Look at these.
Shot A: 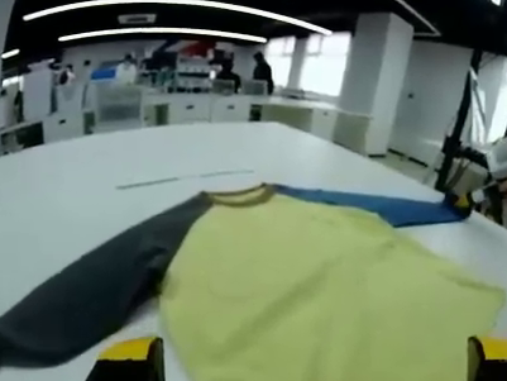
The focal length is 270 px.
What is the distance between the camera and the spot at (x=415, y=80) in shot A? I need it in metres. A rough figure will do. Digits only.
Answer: 4.0
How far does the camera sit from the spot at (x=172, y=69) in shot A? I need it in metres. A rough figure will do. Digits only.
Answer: 5.4
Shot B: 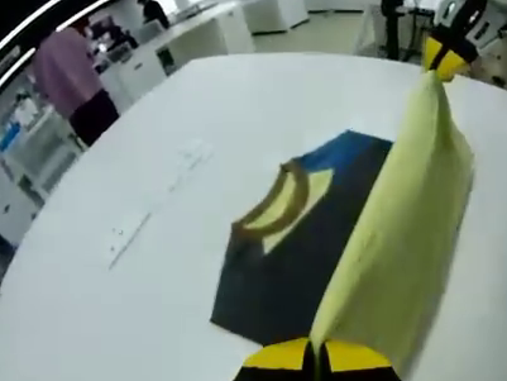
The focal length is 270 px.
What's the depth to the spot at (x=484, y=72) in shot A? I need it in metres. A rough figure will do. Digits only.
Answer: 2.9
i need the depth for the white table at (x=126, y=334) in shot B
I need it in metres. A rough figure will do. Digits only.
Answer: 0.3
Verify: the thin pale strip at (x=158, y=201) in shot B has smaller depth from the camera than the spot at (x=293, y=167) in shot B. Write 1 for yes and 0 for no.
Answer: 0
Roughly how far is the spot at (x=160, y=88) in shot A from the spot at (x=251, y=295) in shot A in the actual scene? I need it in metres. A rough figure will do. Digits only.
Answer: 5.6
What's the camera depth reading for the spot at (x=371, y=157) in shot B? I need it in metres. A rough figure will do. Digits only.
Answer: 0.4
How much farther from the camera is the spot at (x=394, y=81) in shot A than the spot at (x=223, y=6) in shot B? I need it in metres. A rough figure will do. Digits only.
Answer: 0.7
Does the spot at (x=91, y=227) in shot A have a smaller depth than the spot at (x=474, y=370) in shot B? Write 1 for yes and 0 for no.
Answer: 0
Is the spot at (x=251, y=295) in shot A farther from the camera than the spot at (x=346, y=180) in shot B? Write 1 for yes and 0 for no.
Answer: 0
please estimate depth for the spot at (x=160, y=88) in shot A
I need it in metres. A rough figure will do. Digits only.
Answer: 5.0
